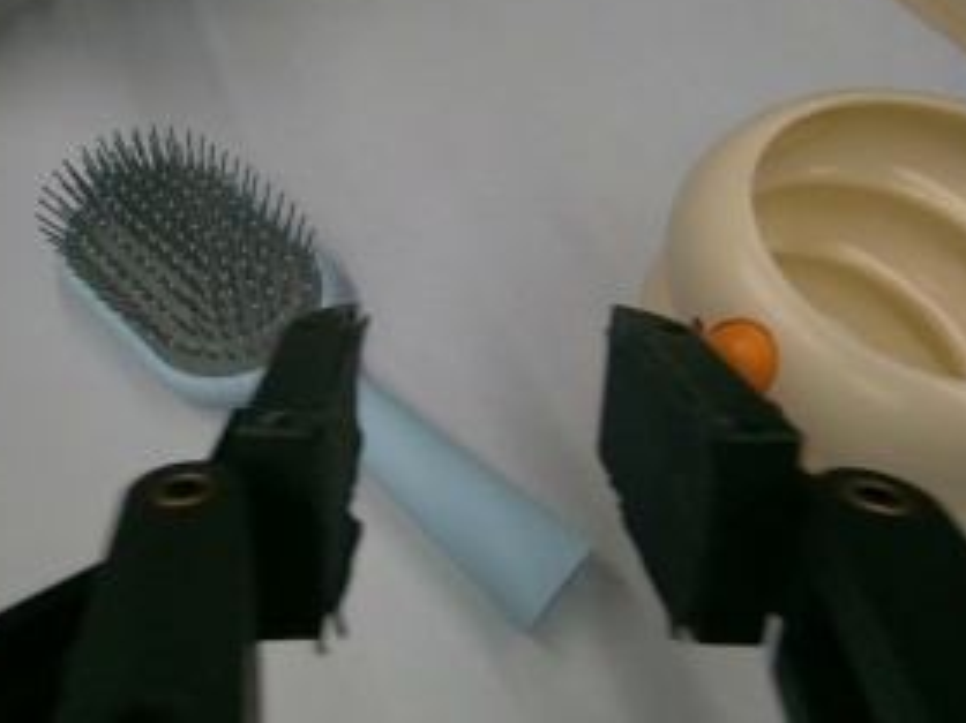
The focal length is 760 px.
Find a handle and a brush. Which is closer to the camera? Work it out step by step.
Handle: at (503, 537), depth: about 20.1 cm
Brush: at (195, 268), depth: about 24.8 cm
Depths: 20.1 < 24.8
Closer to the camera: handle
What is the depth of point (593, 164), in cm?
30.5
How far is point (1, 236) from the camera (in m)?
0.300
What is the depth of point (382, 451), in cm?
22.8
